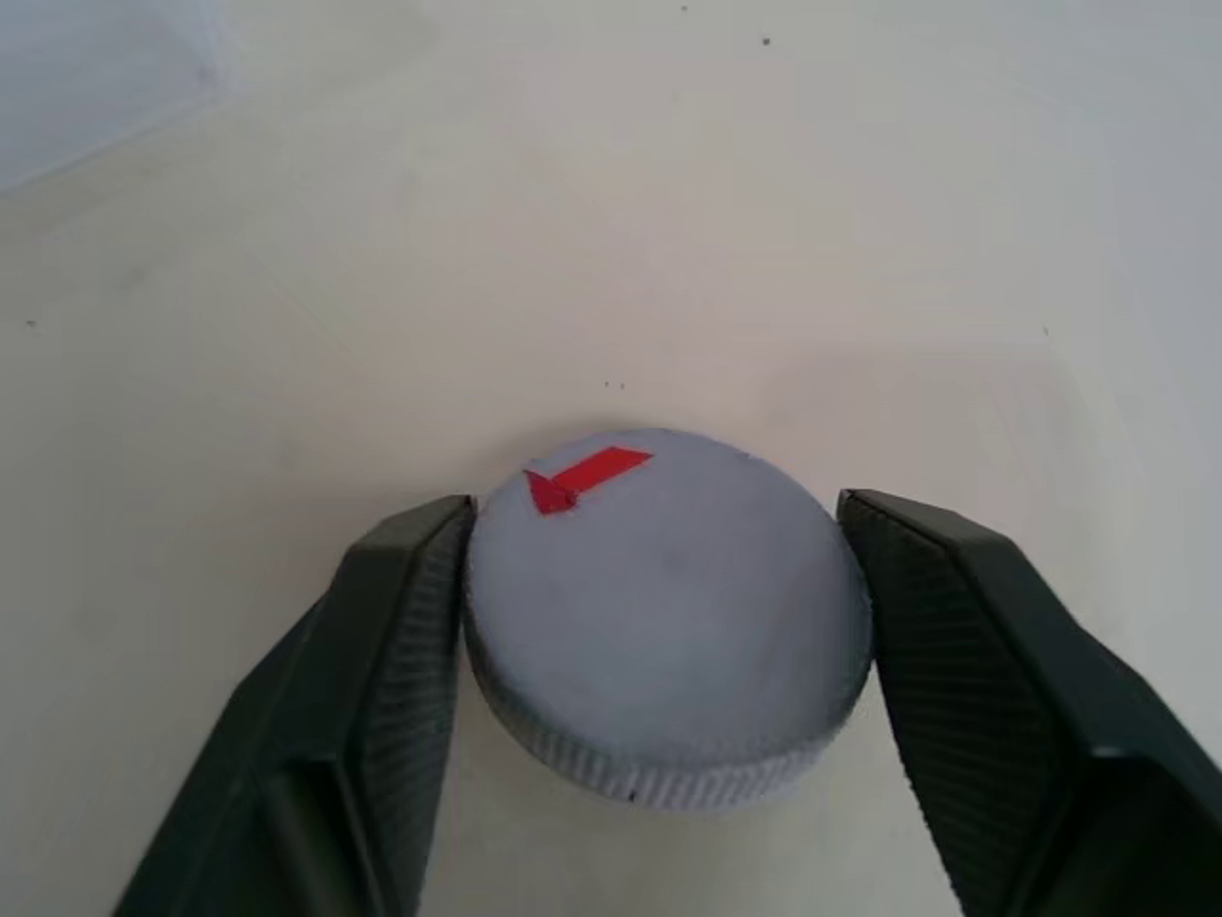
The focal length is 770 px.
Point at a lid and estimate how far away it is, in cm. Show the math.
Location: (665, 614)
Edge pixels: (466, 618), (871, 618)
Apparent span = 871 - 466 = 405 px
Physical span: about 4.5 cm
Distance = focal length * physical span / apparent span = 770 * 4.5 / 405 = 8.6 cm
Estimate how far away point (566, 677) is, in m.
0.08
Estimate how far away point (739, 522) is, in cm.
9.4
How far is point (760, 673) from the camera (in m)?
0.08
